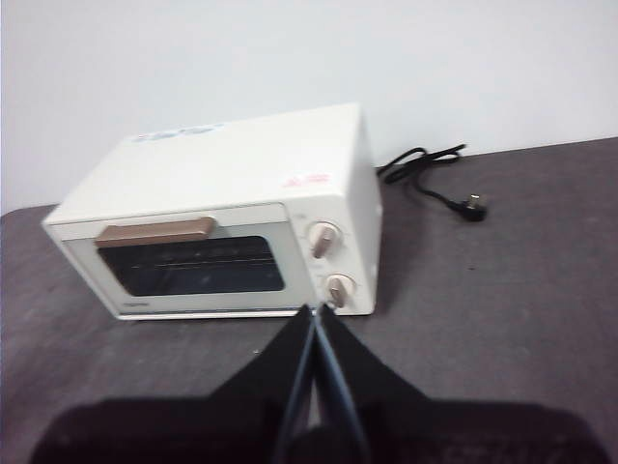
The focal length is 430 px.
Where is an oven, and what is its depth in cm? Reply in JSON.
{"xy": [232, 217], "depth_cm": 45.4}
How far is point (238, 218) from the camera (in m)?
0.454
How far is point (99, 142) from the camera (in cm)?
88.0
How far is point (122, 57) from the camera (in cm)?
74.9
